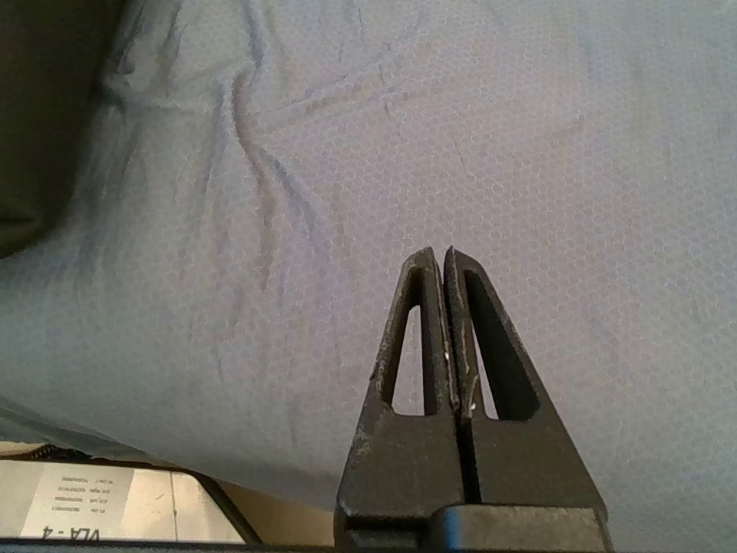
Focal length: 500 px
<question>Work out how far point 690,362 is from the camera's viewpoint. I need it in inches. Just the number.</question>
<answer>11.7</answer>
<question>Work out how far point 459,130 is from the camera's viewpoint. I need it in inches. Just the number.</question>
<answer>14.1</answer>
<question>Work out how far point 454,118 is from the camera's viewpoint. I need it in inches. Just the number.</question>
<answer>14.3</answer>
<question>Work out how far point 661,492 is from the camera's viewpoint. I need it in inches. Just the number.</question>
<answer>11.3</answer>
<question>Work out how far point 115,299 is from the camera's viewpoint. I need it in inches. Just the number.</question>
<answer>12.9</answer>
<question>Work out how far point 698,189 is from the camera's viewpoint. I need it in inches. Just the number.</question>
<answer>13.0</answer>
